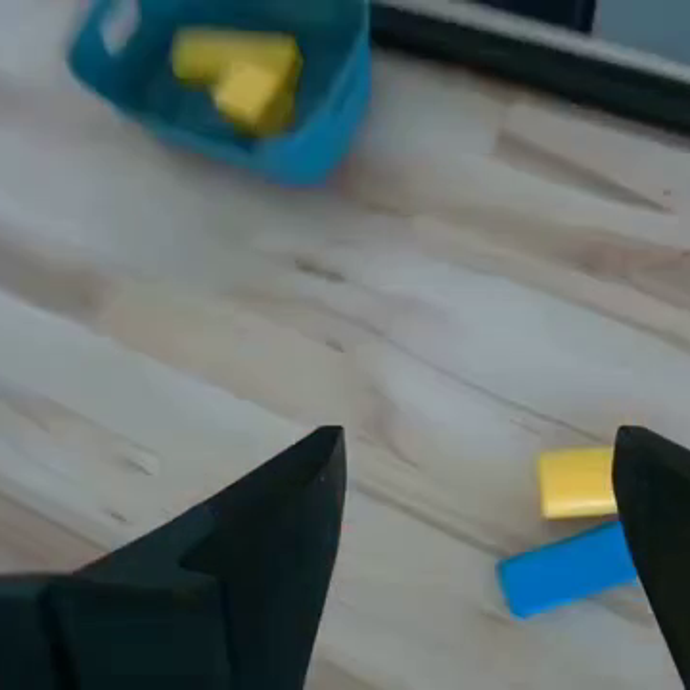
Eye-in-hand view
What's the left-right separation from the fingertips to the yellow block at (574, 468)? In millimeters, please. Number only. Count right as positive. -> +56
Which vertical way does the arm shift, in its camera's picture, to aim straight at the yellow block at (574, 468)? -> down
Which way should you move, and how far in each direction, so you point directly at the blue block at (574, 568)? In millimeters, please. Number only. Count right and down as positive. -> [+55, +132]
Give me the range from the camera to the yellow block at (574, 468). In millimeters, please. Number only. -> 277
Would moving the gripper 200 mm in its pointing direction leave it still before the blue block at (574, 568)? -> No.
